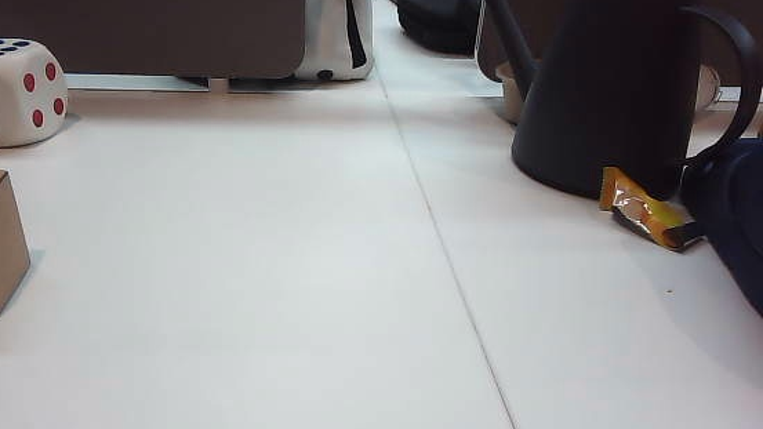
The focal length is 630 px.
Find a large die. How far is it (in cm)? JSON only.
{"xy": [0, 84], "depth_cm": 54.3}
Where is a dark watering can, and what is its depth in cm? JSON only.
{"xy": [607, 97], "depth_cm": 48.8}
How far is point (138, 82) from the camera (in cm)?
76.2
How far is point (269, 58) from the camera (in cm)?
71.2
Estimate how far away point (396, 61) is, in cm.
88.5
